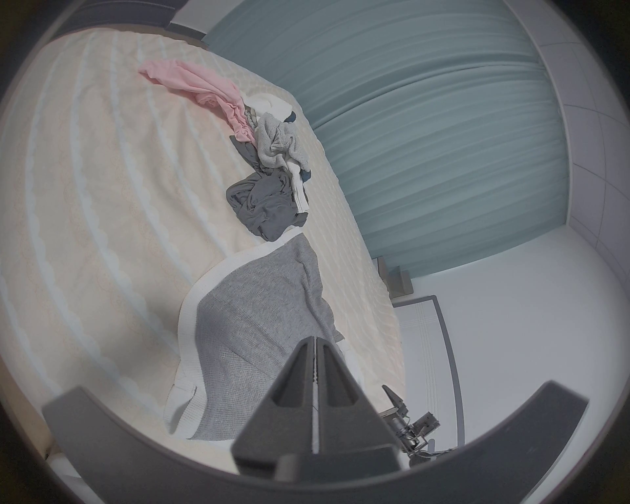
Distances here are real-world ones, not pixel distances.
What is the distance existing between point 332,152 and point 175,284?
1.373 m

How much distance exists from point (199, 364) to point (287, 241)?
12.38 inches

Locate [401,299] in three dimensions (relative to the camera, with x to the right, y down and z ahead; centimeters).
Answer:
(87.6, 47.8, 155.1)

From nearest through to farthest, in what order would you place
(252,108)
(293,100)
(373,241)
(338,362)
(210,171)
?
(338,362), (210,171), (252,108), (293,100), (373,241)

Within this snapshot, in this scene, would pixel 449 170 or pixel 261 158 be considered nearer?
pixel 261 158

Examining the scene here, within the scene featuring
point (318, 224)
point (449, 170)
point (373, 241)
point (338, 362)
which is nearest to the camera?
point (338, 362)

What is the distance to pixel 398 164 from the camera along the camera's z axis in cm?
114.6

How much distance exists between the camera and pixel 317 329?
385mm

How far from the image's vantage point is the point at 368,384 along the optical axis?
56.2 centimetres

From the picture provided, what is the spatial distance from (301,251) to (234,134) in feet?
1.128

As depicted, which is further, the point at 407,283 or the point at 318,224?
the point at 407,283

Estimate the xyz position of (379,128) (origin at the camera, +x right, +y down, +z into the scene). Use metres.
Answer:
(0.479, -0.908, 1.032)

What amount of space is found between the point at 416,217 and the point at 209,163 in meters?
1.531

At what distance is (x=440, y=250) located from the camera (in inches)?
56.94

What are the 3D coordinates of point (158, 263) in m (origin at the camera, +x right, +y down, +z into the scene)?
(-0.194, 0.015, 0.166)

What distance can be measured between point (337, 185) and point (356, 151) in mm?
393

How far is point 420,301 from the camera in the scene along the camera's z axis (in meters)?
1.398

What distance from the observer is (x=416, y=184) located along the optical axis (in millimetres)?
1184

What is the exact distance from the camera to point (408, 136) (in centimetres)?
100.6

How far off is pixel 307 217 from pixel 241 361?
1.492 ft

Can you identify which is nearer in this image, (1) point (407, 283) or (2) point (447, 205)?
(2) point (447, 205)

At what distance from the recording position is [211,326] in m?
0.200

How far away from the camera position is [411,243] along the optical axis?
4.891 feet
